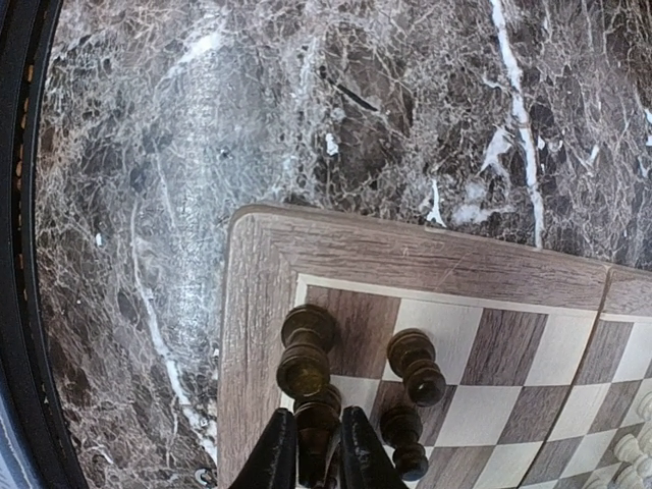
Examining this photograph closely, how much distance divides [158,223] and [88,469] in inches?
6.82

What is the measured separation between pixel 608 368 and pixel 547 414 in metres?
0.037

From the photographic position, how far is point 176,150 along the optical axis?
124 mm

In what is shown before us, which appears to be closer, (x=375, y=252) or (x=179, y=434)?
(x=375, y=252)

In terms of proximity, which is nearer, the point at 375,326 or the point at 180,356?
the point at 375,326

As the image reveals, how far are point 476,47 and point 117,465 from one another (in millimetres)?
279

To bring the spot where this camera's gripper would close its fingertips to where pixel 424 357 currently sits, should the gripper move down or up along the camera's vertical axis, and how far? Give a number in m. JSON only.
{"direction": "up", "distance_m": 0.019}

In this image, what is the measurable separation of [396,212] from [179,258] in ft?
0.282

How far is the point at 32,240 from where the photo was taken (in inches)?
5.15

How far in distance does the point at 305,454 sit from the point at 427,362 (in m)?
0.043

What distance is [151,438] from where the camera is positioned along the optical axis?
149mm

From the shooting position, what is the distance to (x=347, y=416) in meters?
0.086

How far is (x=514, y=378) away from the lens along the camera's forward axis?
0.113 meters

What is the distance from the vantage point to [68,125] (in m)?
0.121

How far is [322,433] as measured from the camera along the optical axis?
0.086 m

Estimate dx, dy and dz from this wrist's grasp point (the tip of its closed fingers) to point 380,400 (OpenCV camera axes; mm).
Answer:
(22, 3, 21)

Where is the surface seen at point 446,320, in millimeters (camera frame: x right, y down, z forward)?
(43, 25, 108)

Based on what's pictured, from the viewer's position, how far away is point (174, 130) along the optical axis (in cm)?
12.3

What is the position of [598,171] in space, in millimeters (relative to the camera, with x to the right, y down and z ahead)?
(131, -34, 123)

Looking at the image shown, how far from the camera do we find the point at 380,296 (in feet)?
0.352

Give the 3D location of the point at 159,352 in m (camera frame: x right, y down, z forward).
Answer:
(-0.070, 0.048, 0.139)

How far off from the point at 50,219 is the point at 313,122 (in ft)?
0.414

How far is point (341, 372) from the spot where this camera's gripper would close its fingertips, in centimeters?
2.2

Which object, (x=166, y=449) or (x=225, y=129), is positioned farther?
(x=166, y=449)

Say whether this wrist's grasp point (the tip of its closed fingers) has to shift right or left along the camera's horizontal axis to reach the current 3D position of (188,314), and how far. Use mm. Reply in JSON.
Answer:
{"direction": "left", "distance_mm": 53}
